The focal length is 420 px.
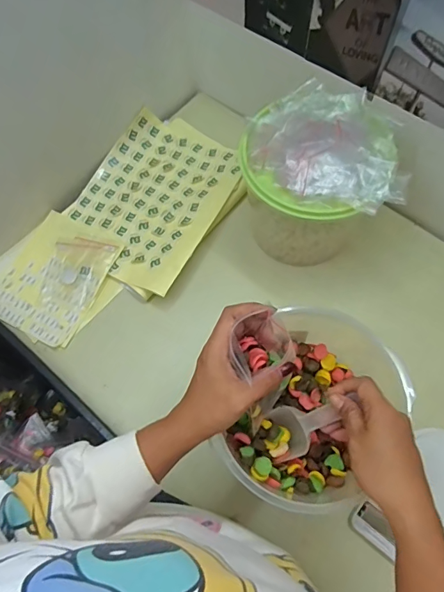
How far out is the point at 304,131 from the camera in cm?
54.9

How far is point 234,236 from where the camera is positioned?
2.401 feet

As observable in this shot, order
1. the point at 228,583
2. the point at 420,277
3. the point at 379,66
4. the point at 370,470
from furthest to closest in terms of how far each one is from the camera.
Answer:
the point at 420,277 > the point at 379,66 > the point at 370,470 > the point at 228,583

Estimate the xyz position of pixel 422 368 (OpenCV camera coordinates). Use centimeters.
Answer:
(31.5, 11.4, 66.3)

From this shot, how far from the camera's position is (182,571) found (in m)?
0.24

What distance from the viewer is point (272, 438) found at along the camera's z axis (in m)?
0.47

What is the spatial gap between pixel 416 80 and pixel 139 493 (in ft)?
1.95

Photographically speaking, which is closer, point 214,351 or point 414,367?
point 214,351

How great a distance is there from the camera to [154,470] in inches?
15.46

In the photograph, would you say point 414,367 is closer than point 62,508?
No

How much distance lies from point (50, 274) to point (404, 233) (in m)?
0.60

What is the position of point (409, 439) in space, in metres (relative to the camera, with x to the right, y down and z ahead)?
(0.165, 0.126, 0.371)

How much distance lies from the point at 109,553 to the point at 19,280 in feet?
1.94

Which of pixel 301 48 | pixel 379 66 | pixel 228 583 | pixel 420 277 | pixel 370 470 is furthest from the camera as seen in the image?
pixel 420 277

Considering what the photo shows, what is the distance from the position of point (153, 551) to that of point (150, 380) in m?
0.43

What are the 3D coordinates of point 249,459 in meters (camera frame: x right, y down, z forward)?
(0.030, 0.176, 0.454)

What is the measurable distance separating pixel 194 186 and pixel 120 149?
0.550 feet

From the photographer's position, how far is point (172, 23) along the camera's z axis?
733 mm

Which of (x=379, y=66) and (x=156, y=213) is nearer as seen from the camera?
(x=379, y=66)

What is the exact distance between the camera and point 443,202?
26.96 inches

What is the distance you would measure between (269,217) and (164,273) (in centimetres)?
19.1

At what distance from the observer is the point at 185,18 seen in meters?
0.73

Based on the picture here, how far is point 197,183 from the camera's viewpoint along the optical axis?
2.533 feet
